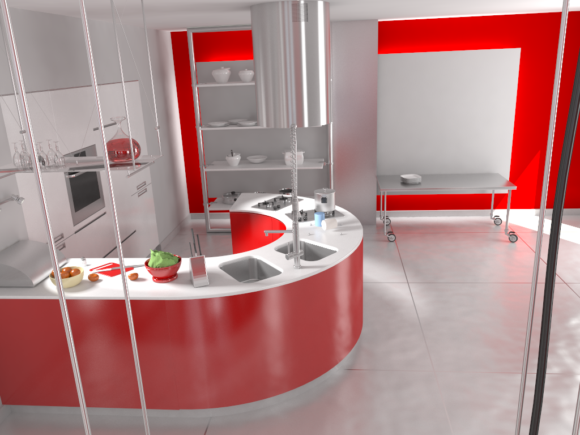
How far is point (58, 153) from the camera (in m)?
2.98
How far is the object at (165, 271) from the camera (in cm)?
319.2
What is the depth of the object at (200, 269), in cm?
309.6
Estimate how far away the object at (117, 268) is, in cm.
338.6
